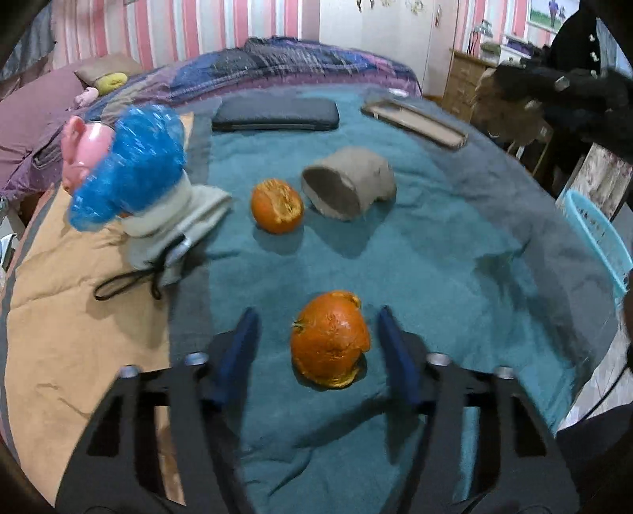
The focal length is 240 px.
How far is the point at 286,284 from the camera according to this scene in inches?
5.24

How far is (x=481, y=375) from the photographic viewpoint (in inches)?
2.49

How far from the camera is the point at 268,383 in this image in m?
0.10

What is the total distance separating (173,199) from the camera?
5.08 inches

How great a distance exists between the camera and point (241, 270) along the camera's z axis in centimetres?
13.8

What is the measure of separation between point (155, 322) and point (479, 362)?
18.1cm

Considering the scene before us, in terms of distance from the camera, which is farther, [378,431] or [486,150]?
[486,150]

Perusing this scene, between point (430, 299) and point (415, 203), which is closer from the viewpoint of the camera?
point (430, 299)

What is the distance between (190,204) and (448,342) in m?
0.18

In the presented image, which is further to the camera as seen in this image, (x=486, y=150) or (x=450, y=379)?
(x=486, y=150)

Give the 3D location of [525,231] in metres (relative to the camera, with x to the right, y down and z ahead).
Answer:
(0.190, -0.018, 0.160)

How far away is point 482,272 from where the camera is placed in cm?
13.7

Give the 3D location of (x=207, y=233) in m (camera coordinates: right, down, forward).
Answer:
(-0.074, -0.012, 0.155)

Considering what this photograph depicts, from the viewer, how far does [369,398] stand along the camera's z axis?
0.09m

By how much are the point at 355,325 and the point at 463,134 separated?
31.7 cm

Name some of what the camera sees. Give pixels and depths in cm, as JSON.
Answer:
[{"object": "orange peel", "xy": [330, 340], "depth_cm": 9.0}]

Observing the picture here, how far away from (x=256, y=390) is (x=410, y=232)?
136mm

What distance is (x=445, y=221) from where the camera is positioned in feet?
0.56
